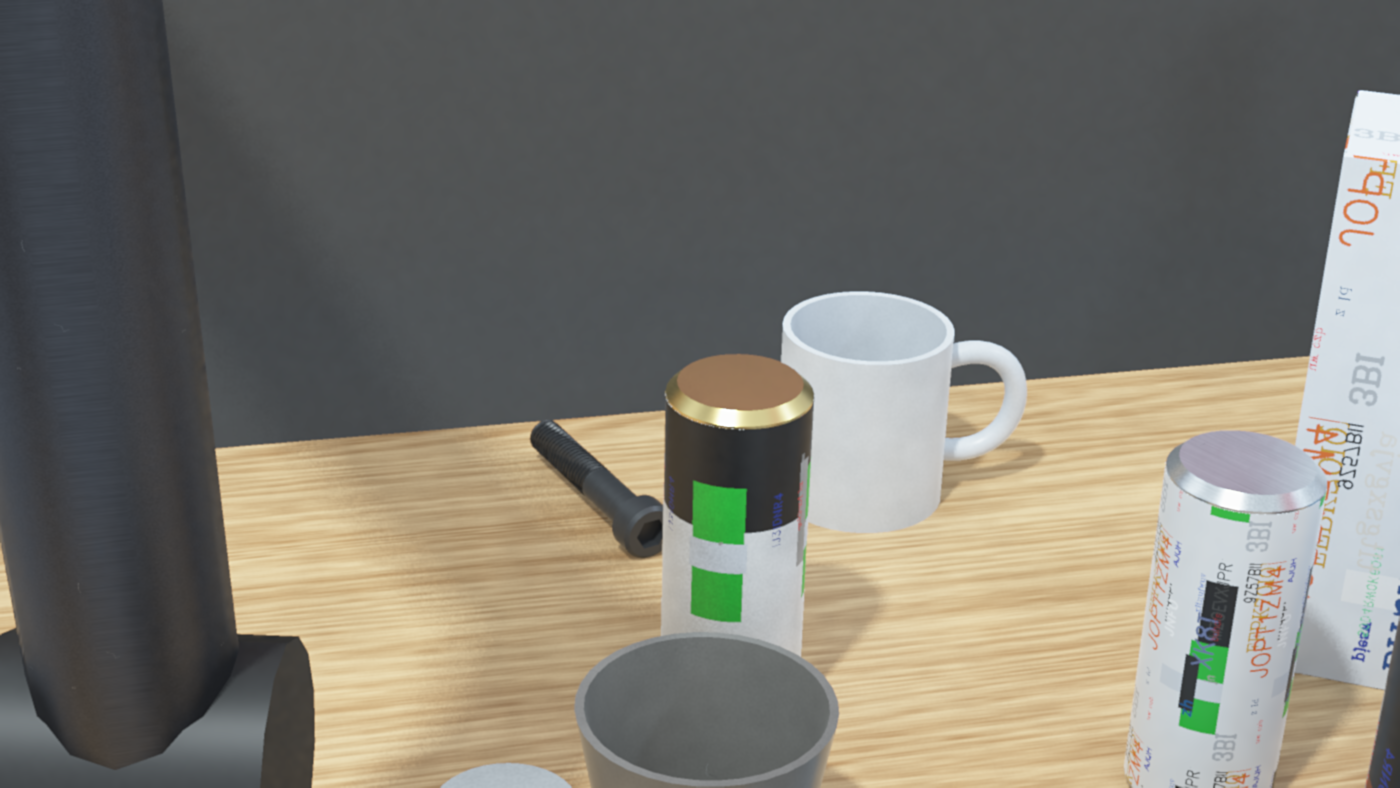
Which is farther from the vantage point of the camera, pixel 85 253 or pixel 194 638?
pixel 194 638

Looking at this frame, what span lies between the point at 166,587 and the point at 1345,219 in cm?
44.1

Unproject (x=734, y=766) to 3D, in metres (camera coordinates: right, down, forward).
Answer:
(0.012, 0.127, 0.736)

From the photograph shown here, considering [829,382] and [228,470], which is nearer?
[829,382]

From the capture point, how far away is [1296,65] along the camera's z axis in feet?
3.882

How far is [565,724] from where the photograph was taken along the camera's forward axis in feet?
2.643

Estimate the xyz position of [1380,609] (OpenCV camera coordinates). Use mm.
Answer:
(260, 82, 823)

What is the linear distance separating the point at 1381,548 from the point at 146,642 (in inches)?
18.91

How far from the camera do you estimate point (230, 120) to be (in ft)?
3.489

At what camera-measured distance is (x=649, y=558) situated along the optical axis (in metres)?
0.913

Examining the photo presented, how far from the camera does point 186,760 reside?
1.833ft

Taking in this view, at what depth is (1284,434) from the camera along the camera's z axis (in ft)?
3.370

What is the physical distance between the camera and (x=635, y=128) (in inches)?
43.82

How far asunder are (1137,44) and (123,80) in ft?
2.574

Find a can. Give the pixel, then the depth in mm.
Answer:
(736, 499), 756 mm

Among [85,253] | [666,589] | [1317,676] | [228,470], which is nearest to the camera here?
[85,253]

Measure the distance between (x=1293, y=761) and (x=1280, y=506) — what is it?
5.56 inches

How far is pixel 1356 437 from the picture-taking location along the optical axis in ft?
2.612
